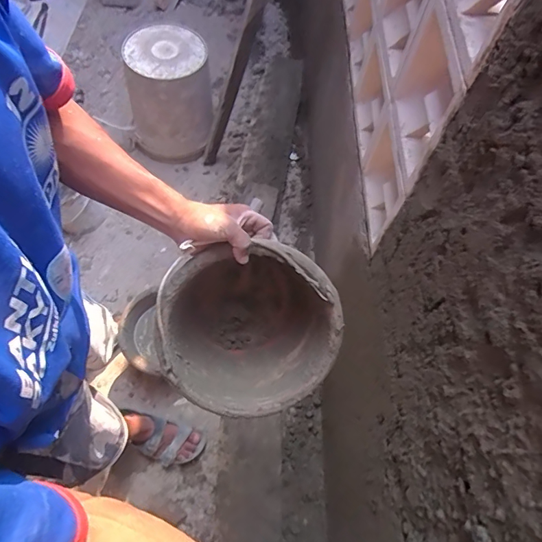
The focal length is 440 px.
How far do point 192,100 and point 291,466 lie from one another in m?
1.166

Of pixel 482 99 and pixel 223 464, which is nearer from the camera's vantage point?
pixel 482 99

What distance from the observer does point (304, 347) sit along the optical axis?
655 mm

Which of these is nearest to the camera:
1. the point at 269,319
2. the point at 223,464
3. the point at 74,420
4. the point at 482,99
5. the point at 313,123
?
the point at 482,99

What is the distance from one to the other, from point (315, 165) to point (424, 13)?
0.962 meters

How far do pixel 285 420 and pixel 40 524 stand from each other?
1014 mm

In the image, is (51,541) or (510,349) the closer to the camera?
(51,541)

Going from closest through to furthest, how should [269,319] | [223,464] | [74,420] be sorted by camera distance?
[74,420]
[269,319]
[223,464]

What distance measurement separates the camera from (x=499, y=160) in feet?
1.365

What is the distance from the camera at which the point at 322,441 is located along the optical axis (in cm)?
124.6

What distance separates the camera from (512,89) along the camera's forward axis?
15.76 inches

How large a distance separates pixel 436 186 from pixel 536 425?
0.302m

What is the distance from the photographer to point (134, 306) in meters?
1.247

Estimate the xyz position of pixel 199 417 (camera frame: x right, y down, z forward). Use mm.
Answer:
(-205, 423, 1258)

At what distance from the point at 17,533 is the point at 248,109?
1645 mm

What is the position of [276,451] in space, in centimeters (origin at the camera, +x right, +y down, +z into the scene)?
(1.6, 50.2, 121.0)

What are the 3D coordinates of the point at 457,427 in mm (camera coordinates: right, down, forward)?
(209, 175, 489)

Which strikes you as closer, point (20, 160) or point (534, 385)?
point (20, 160)

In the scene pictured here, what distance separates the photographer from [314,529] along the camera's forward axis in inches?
45.56

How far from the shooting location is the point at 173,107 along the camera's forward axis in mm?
1449

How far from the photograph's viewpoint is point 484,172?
44.8 centimetres

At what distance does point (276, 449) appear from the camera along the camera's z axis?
121.3 centimetres
